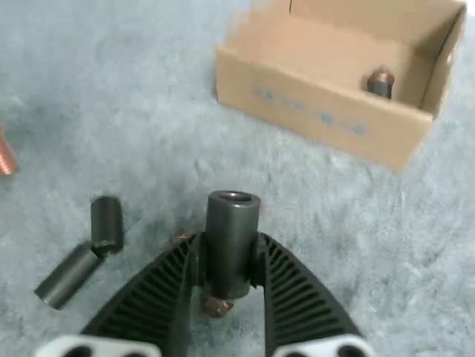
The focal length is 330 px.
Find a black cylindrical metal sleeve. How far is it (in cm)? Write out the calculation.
Position in the image: (230, 237)
Endpoints: (222, 299), (235, 191)
Span in pixels = sqrt((235 - 222)**2 + (299 - 191)**2) = 109 px
Actual span ~ 4.0 cm
Distance = focal length * actual span / span in pixels = 330 * 4.0 / 109 = 12.1 cm
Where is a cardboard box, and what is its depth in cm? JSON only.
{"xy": [295, 62], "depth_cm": 30.1}
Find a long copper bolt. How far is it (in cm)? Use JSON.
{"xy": [9, 166], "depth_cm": 13.7}
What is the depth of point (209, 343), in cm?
17.5
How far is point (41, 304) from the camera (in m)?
0.189
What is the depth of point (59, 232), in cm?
21.5
